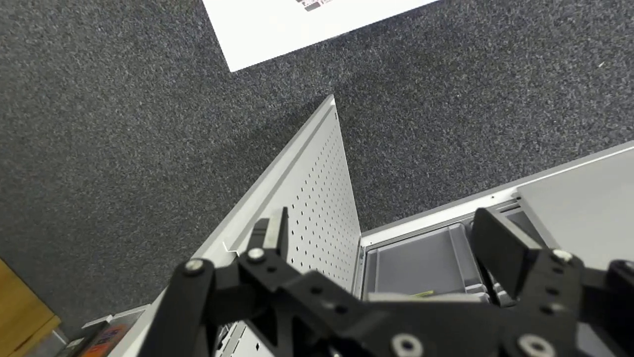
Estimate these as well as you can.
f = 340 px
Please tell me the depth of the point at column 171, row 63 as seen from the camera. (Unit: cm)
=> approx. 136.0 cm
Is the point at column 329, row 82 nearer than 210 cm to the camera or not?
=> yes
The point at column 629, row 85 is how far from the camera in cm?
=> approx. 106.8 cm
